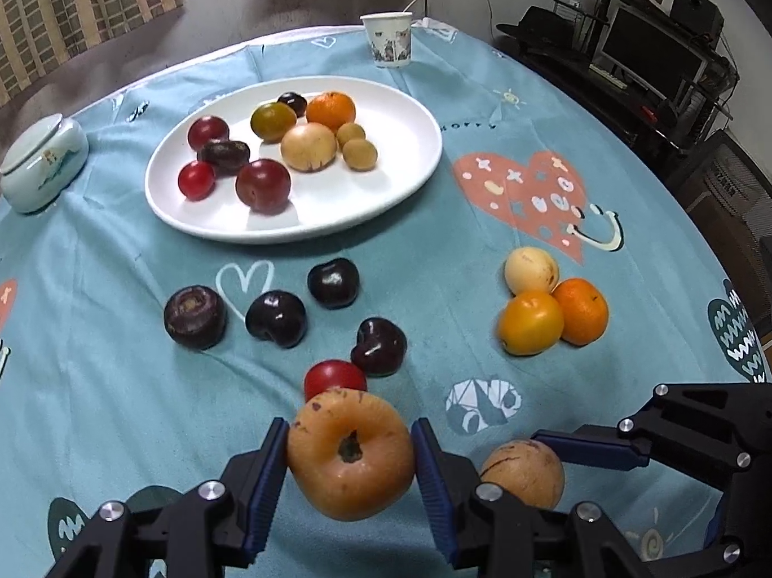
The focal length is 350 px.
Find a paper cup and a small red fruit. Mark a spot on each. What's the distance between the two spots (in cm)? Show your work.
Paper cup: pixel (394, 52), depth ≈ 35.0 cm
Small red fruit: pixel (335, 372), depth ≈ 17.4 cm
Gap in the image plane ≈ 41.1 cm
Depth gap = 35.0 - 17.4 = 17.6 cm
Distance = sqrt(gap in the image plane^2 + depth gap^2) = sqrt(41.1^2 + 17.6^2) = 44.7 cm
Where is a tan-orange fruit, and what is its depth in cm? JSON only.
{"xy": [350, 456], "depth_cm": 10.7}
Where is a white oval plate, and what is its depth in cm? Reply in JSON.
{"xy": [331, 199], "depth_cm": 24.6}
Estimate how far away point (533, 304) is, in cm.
18.2
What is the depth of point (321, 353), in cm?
20.2
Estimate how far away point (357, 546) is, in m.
0.154
